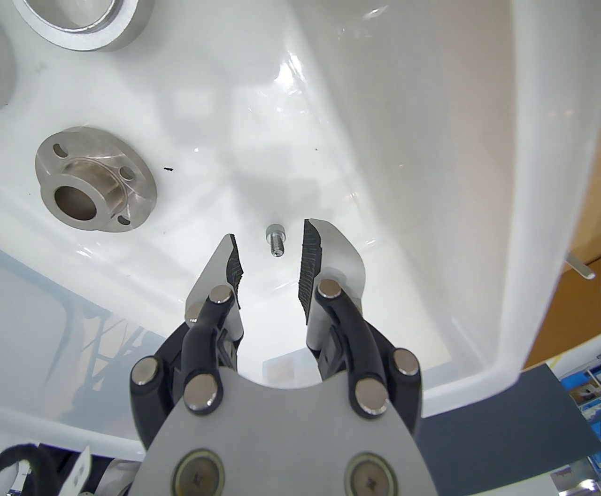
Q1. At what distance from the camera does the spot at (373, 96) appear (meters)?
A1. 0.101 meters

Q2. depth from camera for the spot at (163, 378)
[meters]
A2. 0.064 meters

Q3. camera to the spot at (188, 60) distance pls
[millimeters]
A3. 90 millimeters

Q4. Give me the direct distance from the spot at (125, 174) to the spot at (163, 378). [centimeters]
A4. 9.6 centimeters

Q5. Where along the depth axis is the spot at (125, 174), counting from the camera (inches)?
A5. 4.3 inches

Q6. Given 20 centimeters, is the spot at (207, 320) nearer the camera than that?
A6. Yes

